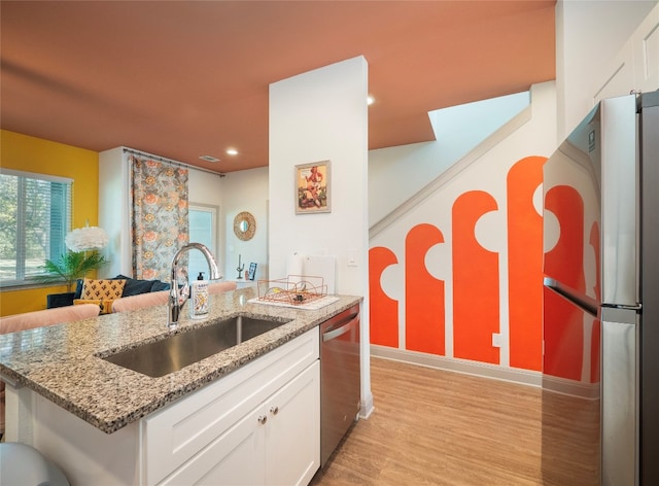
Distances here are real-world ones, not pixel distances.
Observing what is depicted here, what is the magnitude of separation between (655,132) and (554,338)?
2.87ft

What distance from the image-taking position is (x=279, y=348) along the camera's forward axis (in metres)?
1.24

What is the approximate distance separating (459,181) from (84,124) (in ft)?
13.8

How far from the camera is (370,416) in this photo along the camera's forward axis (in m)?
2.19

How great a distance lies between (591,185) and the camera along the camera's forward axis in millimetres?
909

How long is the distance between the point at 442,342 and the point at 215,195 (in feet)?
15.7

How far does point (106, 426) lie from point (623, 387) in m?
1.30

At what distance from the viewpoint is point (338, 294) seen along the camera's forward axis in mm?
2176

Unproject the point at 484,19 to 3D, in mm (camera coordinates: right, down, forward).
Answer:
(951, -1374, 1795)

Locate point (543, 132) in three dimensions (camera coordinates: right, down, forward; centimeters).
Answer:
(187, -97, 256)

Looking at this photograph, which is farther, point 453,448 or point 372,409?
point 372,409

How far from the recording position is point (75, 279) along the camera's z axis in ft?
13.1

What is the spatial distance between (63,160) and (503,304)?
572 cm

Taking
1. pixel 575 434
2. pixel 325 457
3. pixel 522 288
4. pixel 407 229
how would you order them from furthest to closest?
pixel 407 229
pixel 522 288
pixel 325 457
pixel 575 434

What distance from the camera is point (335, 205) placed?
2.24 metres

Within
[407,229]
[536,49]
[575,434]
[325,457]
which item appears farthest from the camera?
[407,229]

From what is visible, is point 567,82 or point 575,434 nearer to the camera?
point 575,434

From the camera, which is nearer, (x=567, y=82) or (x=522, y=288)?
(x=567, y=82)

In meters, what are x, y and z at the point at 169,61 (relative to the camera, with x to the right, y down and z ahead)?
(-1.20, -1.36, 2.19)

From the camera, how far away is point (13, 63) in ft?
7.18

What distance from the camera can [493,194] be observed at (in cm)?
280

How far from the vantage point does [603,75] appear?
134cm

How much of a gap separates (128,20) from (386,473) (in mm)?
3069
